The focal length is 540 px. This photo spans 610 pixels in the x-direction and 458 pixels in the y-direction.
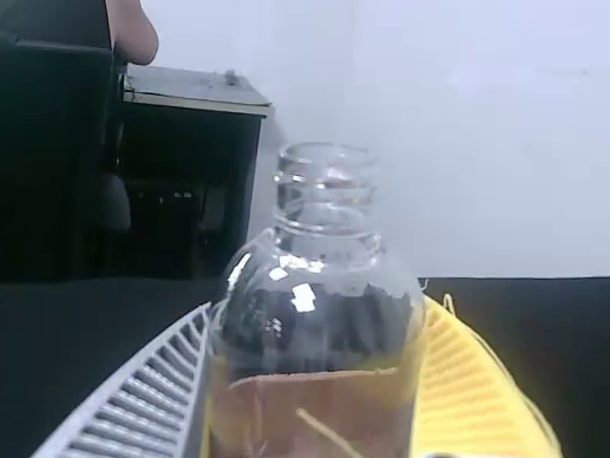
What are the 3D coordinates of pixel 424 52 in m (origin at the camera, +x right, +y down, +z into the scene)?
(0.283, -0.419, 1.273)

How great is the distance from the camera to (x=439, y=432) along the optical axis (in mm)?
90

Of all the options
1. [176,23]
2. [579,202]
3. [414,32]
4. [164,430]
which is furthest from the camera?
[176,23]

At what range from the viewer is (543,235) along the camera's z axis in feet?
3.153

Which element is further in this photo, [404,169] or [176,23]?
[176,23]

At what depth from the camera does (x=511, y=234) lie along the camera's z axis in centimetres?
102.4

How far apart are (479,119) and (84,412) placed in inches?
44.29

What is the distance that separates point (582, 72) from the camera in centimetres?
90.3

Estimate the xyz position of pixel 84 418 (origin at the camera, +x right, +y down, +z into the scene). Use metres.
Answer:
(-0.036, 0.031, 0.088)

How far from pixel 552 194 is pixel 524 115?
0.543 ft

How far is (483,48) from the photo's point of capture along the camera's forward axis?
110.9 centimetres

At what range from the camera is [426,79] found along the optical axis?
126.2cm

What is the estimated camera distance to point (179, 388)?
3.85 inches

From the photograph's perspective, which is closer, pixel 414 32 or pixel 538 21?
pixel 538 21

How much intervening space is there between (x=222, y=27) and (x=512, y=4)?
3.362 ft

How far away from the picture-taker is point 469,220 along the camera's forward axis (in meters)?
1.129

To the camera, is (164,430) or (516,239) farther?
(516,239)

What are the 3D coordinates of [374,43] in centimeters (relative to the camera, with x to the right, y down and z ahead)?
(18.7, -49.9, 144.1)

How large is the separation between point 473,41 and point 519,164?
0.998 ft

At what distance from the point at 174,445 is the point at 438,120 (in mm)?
1217

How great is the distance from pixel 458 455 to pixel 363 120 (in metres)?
1.437

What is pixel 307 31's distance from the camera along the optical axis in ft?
5.564

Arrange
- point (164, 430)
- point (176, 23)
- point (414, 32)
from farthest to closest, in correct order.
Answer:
1. point (176, 23)
2. point (414, 32)
3. point (164, 430)
